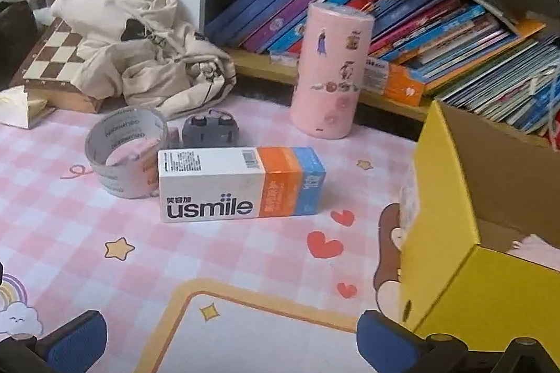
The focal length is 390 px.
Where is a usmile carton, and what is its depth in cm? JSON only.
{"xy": [241, 185], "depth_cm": 33.0}
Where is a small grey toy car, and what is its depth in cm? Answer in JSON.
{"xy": [211, 128], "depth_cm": 41.4}
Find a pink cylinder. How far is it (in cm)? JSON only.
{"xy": [332, 70], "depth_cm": 42.2}
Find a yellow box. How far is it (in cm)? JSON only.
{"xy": [520, 292], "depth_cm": 18.6}
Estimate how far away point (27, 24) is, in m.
0.493
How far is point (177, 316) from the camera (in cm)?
27.6
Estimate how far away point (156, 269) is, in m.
0.306
